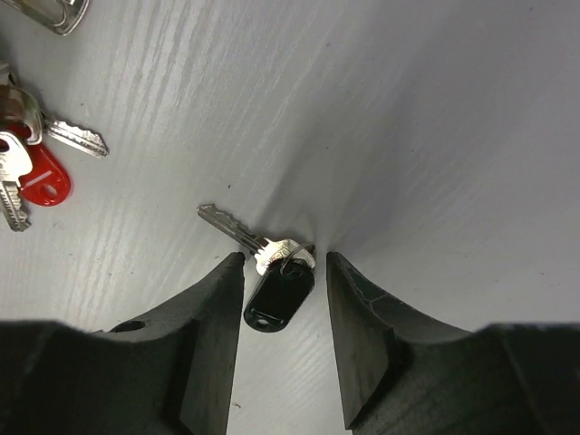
In a Ken Burns effect going from the red-headed key at (41, 178) to the black tag at (276, 294), does the view drift right or left? -> right
Which of the red-headed key at (41, 178) or the black tag at (276, 294) does not have the other one to its left, from the camera's view? -> the red-headed key
